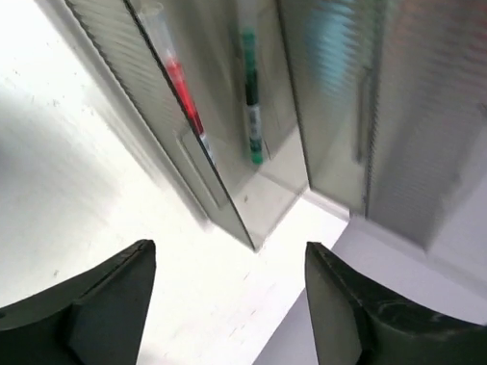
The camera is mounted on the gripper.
(1) How far forward of the tool tip is the marker at (x=247, y=5), along the tool axis? Give it in cm. Tell me briefly.
Solution: 16.6 cm along the approach axis.
(2) By how much, and which way, is the marker at (x=247, y=5) off to the side of the gripper? Give it in cm. Tell me briefly.
Solution: 0.8 cm right, more or less.
